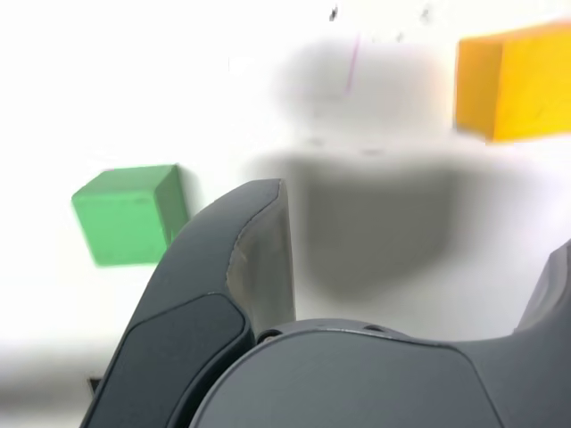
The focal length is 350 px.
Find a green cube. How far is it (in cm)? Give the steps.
Position in the image: (130, 215)
Opposite edges: (79, 222), (187, 211)
Size in the image = √((187 − 79)² + (222 − 211)²) = 109 px
Real size ≈ 5.4 cm
Depth = focal length × real size / size in the image = 350 × 5.4 / 109 = 17.3 cm
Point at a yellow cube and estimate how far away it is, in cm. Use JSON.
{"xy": [517, 82], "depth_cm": 13.7}
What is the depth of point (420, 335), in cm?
25.1
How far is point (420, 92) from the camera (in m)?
0.174
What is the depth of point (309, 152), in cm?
18.8
